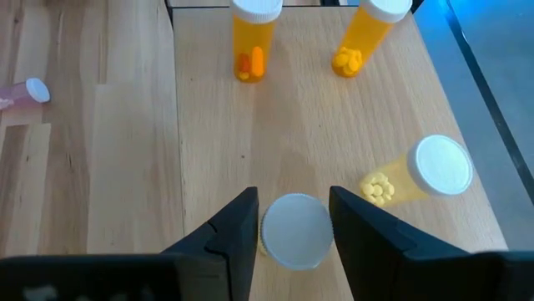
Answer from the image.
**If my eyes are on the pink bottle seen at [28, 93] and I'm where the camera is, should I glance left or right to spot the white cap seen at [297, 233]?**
right

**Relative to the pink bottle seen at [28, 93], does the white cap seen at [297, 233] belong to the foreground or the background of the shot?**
the foreground

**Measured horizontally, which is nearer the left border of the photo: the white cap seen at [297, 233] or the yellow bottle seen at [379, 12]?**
the white cap

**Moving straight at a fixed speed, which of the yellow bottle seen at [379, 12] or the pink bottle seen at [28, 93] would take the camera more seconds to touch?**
the pink bottle

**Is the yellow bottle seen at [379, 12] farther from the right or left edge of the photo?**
left

